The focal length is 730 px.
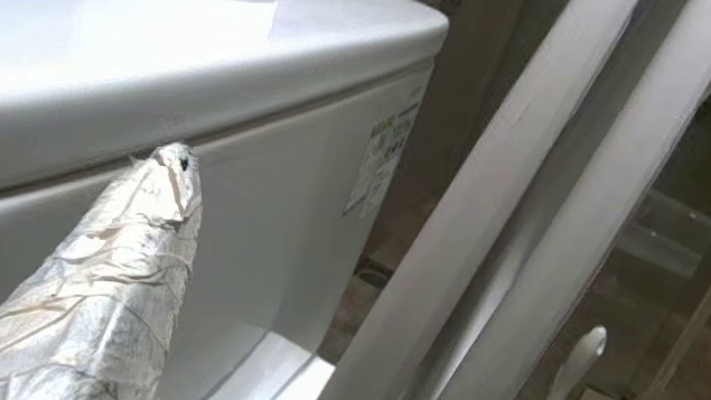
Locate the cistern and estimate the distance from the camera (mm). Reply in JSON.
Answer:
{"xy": [29, 57], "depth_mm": 204}

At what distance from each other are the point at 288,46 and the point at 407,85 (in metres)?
0.191

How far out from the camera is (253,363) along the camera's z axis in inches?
18.40

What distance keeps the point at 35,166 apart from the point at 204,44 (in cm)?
9.4

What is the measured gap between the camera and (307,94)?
341 millimetres

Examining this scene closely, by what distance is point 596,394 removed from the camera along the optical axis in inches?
33.50

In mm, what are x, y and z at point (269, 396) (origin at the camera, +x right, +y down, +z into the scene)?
(-61, 143, 540)

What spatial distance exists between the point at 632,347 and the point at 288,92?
65.4 cm

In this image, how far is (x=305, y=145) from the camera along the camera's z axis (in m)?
0.370

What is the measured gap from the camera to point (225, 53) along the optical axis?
0.884 feet

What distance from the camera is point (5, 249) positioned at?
0.195 m

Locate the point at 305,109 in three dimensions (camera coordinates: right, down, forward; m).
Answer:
(-0.023, -0.043, 0.349)

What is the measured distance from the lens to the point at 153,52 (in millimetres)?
243

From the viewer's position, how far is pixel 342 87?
380 mm
